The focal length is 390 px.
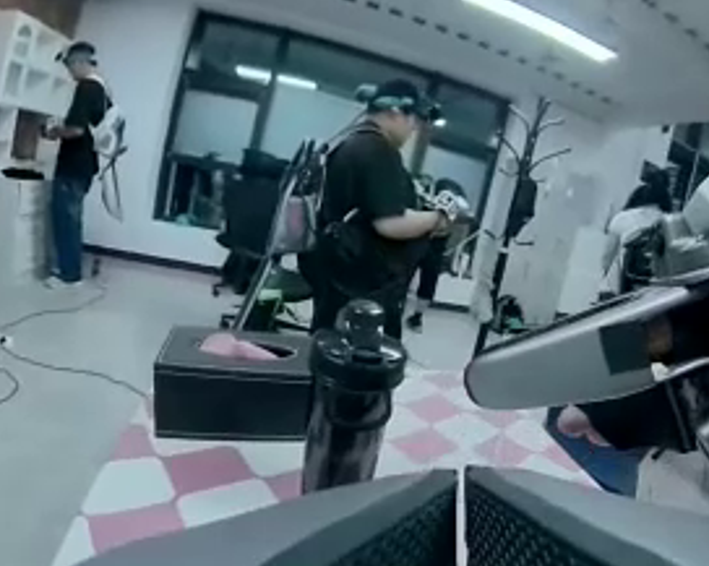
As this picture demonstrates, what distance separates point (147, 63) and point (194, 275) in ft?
7.289

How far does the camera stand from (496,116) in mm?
4252

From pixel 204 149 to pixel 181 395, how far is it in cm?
428.4

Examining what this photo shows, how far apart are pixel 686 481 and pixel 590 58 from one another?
378.0 centimetres

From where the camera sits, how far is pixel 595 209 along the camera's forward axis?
391.0 cm

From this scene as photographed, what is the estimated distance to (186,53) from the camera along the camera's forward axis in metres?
3.836

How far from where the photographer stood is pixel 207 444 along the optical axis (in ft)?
1.538

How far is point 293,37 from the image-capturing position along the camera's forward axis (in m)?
3.961

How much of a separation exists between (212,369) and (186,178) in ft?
14.124

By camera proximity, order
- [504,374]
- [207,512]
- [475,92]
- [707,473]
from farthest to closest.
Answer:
[475,92], [707,473], [207,512], [504,374]

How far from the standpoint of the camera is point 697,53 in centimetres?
204.2

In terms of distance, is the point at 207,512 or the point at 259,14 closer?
the point at 207,512

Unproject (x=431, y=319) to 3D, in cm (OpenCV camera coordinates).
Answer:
(79.5, 39.1, 407.8)

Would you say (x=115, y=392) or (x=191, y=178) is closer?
(x=115, y=392)

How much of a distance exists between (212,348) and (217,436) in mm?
108

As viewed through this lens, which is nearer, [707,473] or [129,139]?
[707,473]

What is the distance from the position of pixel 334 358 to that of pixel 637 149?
5.173 metres

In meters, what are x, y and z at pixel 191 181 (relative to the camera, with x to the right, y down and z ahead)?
(-1.791, -1.074, 4.253)

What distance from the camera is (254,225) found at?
271.0cm

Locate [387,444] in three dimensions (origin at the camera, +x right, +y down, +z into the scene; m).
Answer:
(0.039, 0.225, 0.529)

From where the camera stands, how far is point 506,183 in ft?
14.141

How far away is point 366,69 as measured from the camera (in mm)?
4111

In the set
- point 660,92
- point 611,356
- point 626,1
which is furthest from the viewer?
point 660,92
